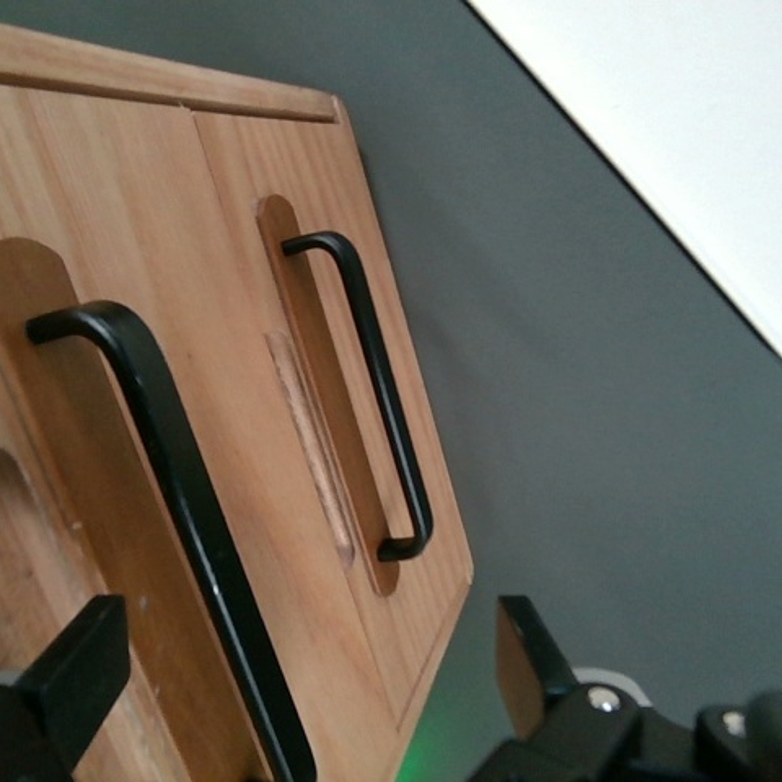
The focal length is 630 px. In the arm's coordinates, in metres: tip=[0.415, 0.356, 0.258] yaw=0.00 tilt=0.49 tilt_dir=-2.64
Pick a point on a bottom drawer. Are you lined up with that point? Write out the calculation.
Bottom drawer: at (323, 326)
Where the gripper would land: (516, 334)
Offset right in the image ≈ -0.070 m
Offset up in the image ≈ 0.029 m
Image right, in the arm's axes = (cos(yaw), sin(yaw)) = (cos(0.00), sin(0.00)) = (1.000, 0.000)
Image up, in the arm's axes = (-sin(yaw), cos(yaw)) = (0.000, 1.000)
Move = offset right * image right + offset up * image up = -0.070 * (1.000, 0.000) + 0.029 * (0.000, 1.000) = (-0.070, 0.029) m
Target = tip + move = (0.415, 0.356) + (-0.070, 0.029) = (0.345, 0.385) m
Length of the move = sqrt((-0.070)^2 + 0.029^2) = 0.076 m
Lined up (within 0.02 m)? 0.076 >= 0.02, so no
